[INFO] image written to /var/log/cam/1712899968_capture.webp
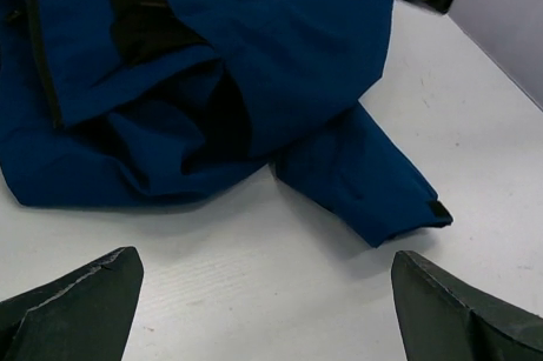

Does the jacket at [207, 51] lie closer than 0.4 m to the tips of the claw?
yes
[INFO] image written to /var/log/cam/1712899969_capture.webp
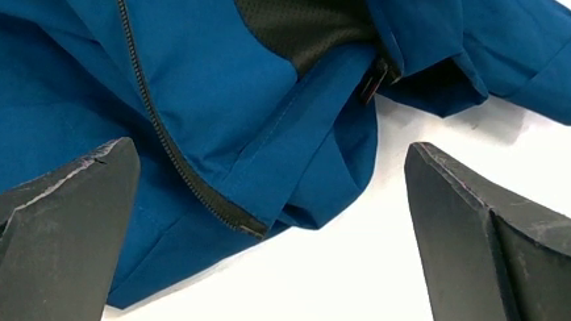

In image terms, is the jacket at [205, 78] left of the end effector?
yes
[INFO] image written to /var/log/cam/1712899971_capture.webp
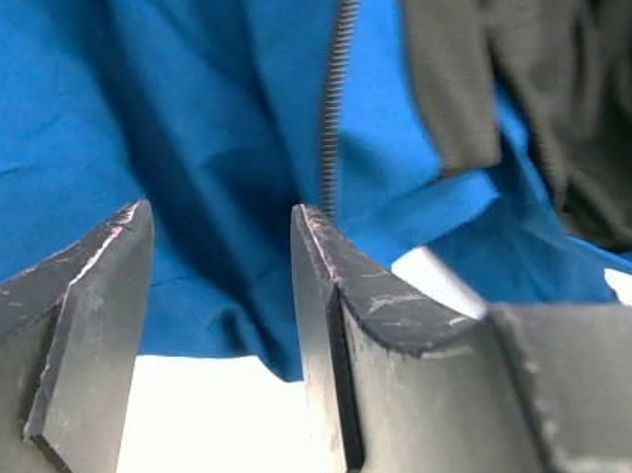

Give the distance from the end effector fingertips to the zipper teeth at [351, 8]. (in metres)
The fingertips are 0.086 m from the zipper teeth at [351, 8].
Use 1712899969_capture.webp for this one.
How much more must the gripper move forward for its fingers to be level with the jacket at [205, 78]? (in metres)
Around 0.067 m to go.
